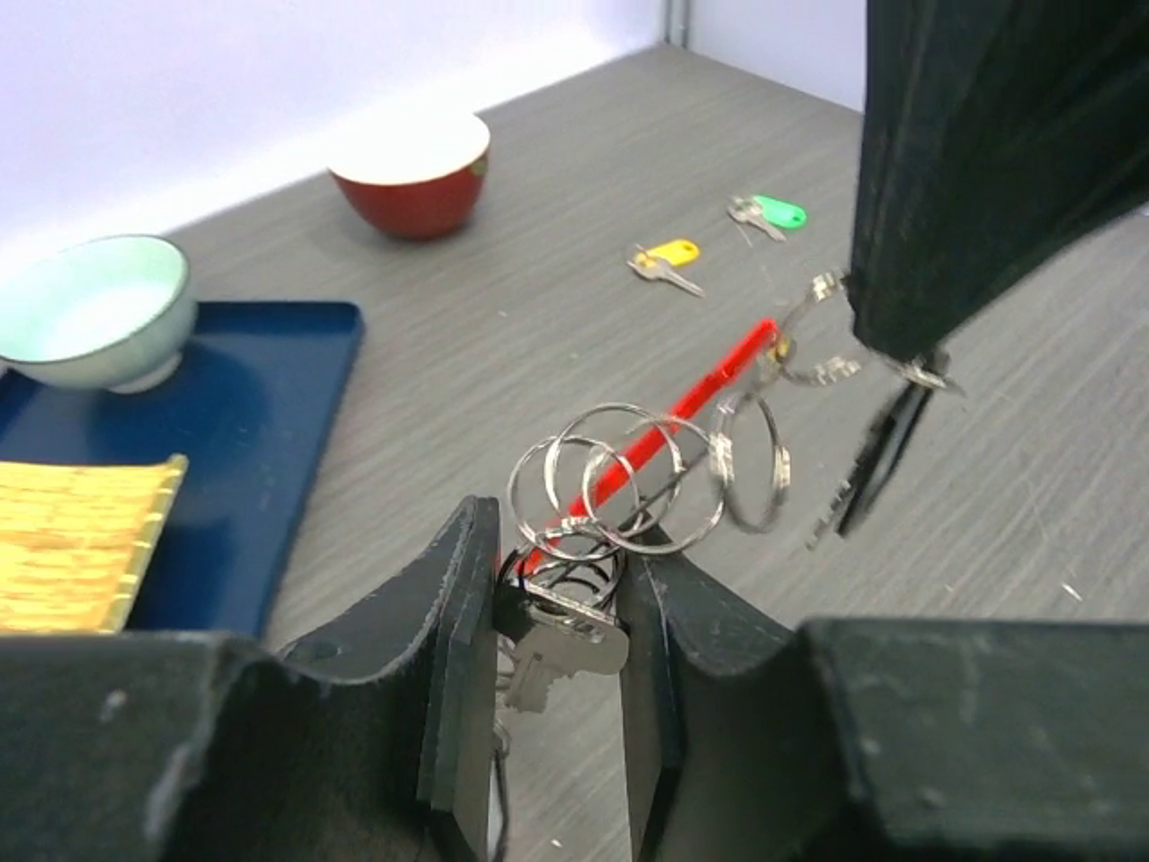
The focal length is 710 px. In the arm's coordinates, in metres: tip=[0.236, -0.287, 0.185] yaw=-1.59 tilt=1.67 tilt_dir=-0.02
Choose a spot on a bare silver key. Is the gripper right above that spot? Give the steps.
Bare silver key: pixel (744, 211)
Where the gripper would land: (586, 792)
Error right in the image ≈ 0.126 m
Error up in the image ≈ 0.402 m
Image right, in the arm's axes = (cos(yaw), sin(yaw)) = (cos(-1.59), sin(-1.59)) = (-0.019, -1.000)
Image up, in the arm's axes = (-sin(yaw), cos(yaw)) = (1.000, -0.019)
Move = error right × image right + error up × image up = 0.126 × (-0.019, -1.000) + 0.402 × (1.000, -0.019) = (0.400, -0.134) m
New position = tip + move = (0.236, -0.287) + (0.400, -0.134) = (0.636, -0.421) m
Distance to move = √(0.400² + (-0.134)²) = 0.422 m
Lined up (within 0.02 m)? 0.422 ≥ 0.02, so no
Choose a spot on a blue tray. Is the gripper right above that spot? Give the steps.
Blue tray: pixel (248, 403)
Where the gripper would land: (586, 792)
Error right in the image ≈ -0.194 m
Error up in the image ≈ 0.214 m
Image right, in the arm's axes = (cos(yaw), sin(yaw)) = (cos(-1.59), sin(-1.59)) = (-0.019, -1.000)
Image up, in the arm's axes = (-sin(yaw), cos(yaw)) = (1.000, -0.019)
Move = error right × image right + error up × image up = -0.194 × (-0.019, -1.000) + 0.214 × (1.000, -0.019) = (0.218, 0.190) m
New position = tip + move = (0.236, -0.287) + (0.218, 0.190) = (0.454, -0.097) m
Distance to move = √(0.218² + 0.190²) = 0.289 m
Lined up (within 0.02 m)? 0.289 ≥ 0.02, so no
